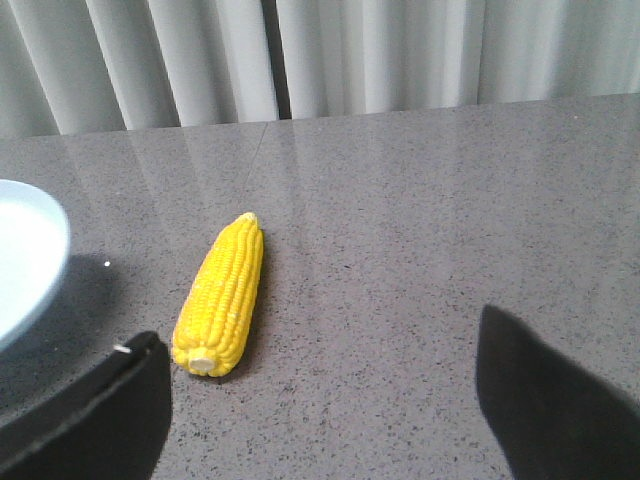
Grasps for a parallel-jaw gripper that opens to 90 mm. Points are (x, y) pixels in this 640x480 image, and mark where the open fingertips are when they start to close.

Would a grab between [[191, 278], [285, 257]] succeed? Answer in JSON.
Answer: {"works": true}

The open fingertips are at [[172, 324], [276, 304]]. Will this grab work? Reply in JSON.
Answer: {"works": true}

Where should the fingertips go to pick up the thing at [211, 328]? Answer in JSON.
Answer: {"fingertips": [[184, 288], [283, 299]]}

